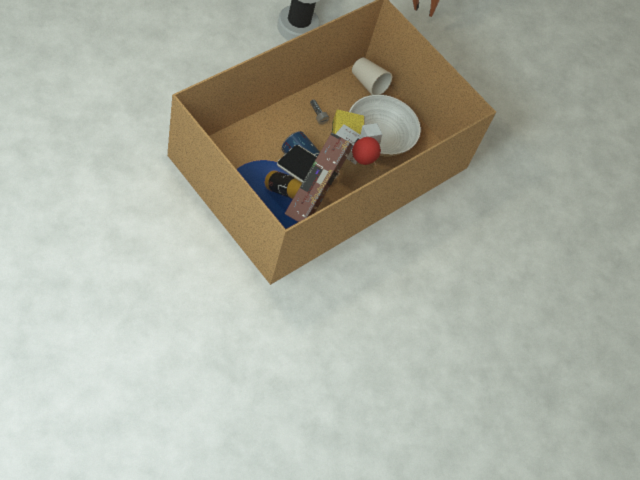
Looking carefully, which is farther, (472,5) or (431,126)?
(472,5)

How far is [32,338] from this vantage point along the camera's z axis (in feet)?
6.606

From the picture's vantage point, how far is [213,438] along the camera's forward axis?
77.67 inches

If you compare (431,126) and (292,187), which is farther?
(431,126)

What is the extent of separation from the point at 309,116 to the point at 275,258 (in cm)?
48.7

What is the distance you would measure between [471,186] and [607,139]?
423 mm

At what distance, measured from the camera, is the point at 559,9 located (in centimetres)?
278.8

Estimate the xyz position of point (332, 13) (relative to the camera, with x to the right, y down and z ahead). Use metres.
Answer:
(0.033, -0.593, 2.626)

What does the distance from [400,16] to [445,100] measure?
0.224m

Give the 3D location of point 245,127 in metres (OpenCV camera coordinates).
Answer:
(-0.177, -0.267, 2.378)

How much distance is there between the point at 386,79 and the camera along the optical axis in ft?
8.062

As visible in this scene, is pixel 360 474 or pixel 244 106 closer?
pixel 360 474

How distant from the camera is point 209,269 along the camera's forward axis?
2.167 m

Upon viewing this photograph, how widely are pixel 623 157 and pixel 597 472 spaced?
0.855m

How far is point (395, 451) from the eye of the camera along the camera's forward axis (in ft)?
6.648

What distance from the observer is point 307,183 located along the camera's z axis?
211.2cm

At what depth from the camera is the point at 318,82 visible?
249.1 cm
